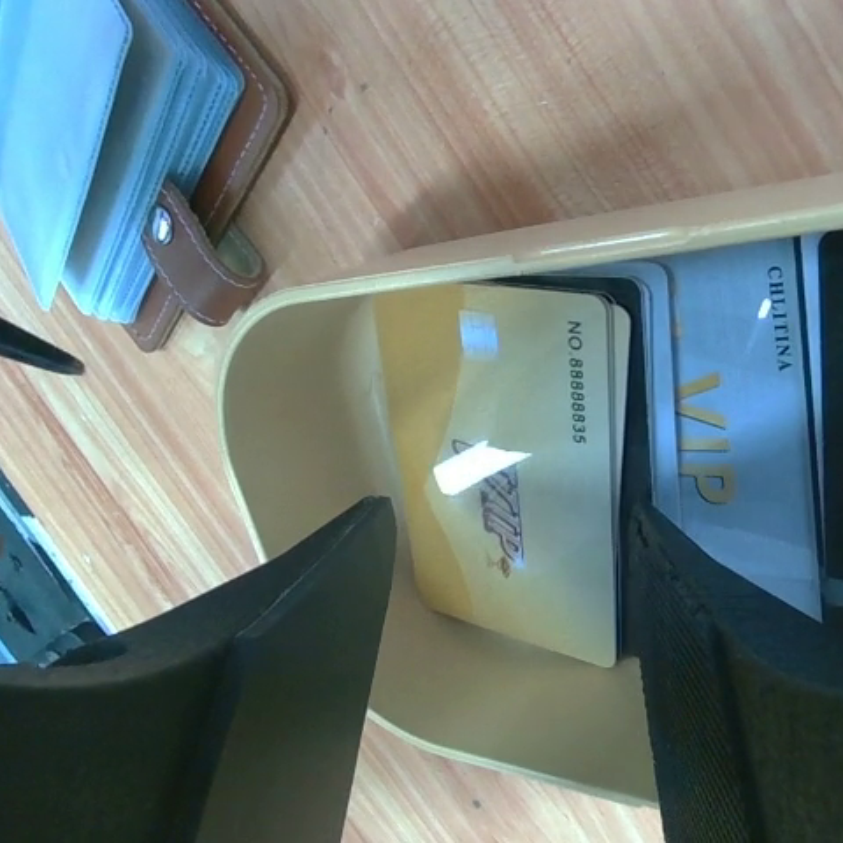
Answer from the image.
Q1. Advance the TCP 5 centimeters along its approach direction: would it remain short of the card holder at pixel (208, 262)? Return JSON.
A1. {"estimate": true}

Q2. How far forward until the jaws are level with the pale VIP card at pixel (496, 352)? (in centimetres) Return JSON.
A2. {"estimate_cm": 2.3}

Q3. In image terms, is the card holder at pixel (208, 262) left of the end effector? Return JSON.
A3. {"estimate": true}

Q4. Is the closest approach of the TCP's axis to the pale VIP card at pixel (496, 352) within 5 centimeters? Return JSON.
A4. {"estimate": true}

